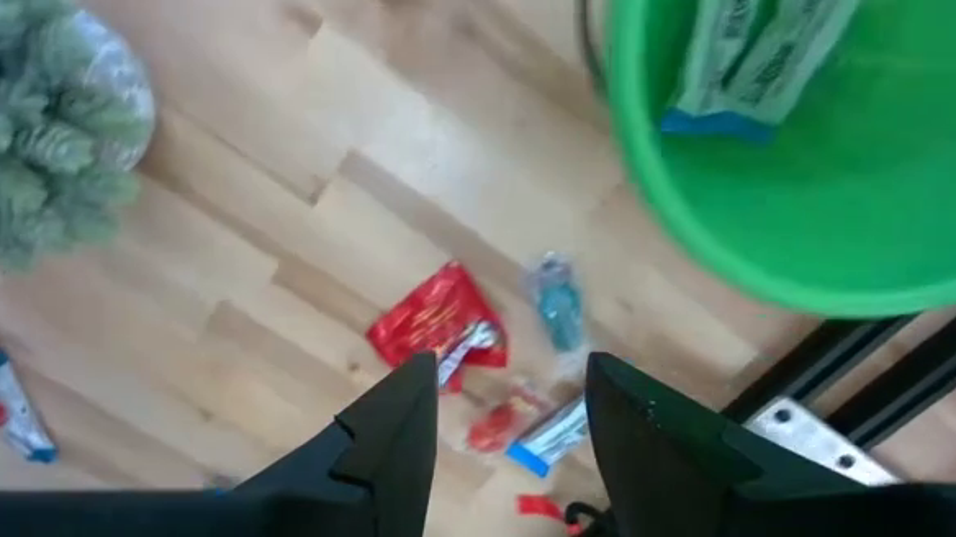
<question>What's the move from fingertips to the blue-and-white bar @ (758, 59), per gripper axis, in cm?</question>
<answer>11.6 to the right, 6.9 up, 16.4 forward</answer>
<question>what is distance of the green bowl @ (806, 213) to the camera
Measure in cm.</question>
<answer>20.4</answer>
<question>Looking at the image, how far left or right of the fingertips is the green bowl @ (806, 213), in cm?</question>
<answer>11.6 to the right</answer>
<question>How far above or below the gripper's pointing line does the green bowl @ (806, 213) sit in the in-hand camera, in cm?</question>
<answer>1.2 up</answer>
